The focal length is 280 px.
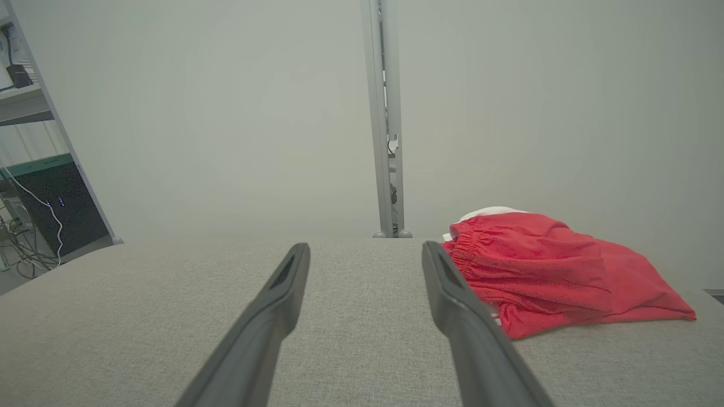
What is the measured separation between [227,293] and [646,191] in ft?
2.82

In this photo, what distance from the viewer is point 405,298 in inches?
12.32

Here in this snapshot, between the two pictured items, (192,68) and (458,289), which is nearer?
(458,289)

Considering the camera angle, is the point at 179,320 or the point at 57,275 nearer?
the point at 179,320

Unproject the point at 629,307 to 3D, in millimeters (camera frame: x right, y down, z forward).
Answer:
(256, 77, 257)

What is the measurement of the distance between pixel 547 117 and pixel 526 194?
17.5 centimetres

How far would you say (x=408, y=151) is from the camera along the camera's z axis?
0.69 m

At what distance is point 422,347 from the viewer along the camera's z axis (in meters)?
0.25

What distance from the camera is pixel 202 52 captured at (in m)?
0.67

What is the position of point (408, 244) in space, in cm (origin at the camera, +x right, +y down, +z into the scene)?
(7.6, 2.8, 45.1)

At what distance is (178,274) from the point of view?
0.43m

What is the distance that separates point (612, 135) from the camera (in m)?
0.57

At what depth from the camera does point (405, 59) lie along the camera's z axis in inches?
23.97

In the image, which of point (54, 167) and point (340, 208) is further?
point (54, 167)

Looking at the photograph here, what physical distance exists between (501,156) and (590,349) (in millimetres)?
510

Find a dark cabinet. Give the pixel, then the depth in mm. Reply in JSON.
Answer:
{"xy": [56, 211], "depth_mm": 1209}

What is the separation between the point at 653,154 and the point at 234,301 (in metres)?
0.85

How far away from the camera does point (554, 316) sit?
9.93 inches
